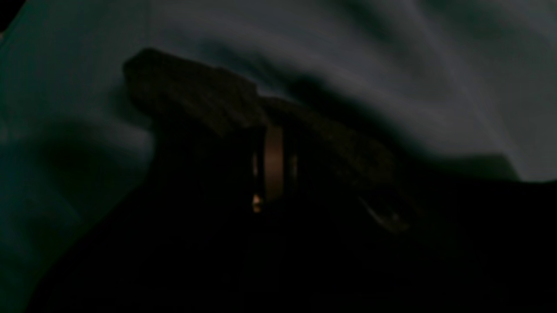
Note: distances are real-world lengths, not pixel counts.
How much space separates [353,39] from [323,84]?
0.03 meters

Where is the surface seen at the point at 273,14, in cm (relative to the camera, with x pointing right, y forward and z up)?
(-0.3, 13.8, 8.2)

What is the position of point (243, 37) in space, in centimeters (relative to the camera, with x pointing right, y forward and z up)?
(-2.1, 14.1, 7.1)

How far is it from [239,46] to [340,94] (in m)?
0.07

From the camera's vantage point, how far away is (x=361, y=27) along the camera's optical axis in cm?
12.9

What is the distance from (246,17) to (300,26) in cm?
3.3

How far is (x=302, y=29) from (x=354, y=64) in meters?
0.04

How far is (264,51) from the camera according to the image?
13.9 cm

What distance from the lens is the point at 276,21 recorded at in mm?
138

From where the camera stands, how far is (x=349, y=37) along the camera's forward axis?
0.432ft

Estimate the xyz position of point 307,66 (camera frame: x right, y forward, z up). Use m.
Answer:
(0.016, 0.135, 0.051)

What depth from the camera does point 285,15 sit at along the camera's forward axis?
0.14 metres

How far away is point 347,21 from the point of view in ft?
0.43

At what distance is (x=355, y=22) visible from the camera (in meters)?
0.13

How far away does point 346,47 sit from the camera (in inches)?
5.22

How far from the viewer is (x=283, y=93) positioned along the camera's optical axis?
13.9cm
